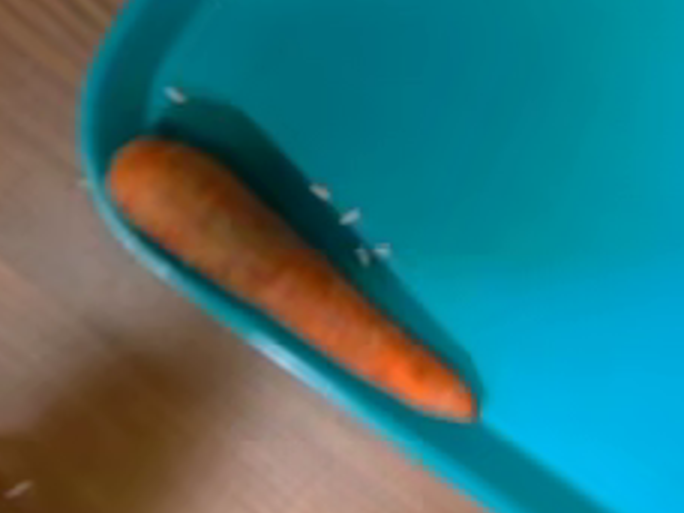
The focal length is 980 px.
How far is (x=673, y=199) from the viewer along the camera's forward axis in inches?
10.53

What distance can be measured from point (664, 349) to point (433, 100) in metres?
0.10

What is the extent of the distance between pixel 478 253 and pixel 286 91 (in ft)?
0.24

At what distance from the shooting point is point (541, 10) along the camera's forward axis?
25.6 cm

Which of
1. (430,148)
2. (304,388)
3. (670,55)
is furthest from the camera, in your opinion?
(304,388)

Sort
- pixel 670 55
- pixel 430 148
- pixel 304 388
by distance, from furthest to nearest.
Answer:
pixel 304 388 → pixel 430 148 → pixel 670 55

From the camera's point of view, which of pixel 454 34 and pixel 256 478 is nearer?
pixel 454 34

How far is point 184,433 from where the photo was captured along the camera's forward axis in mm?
323

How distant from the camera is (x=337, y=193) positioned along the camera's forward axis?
0.929 feet

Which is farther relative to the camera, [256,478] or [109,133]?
[256,478]

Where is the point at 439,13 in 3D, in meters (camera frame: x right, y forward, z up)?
(0.027, 0.261, 0.066)

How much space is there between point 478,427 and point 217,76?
130 mm

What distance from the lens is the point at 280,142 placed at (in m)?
0.28

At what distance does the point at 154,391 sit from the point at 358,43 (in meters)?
0.13

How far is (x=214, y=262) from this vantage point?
270mm

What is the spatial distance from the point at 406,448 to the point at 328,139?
0.09m

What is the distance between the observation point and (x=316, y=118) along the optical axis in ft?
0.91

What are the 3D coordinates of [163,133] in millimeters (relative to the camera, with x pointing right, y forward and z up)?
(-51, 286, 36)

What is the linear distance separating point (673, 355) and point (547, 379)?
0.04m

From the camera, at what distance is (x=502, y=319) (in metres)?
0.29

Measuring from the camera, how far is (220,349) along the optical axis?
0.31 meters

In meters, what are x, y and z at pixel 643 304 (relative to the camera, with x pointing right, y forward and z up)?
(0.088, 0.279, -0.014)

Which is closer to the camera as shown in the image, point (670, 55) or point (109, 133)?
point (670, 55)
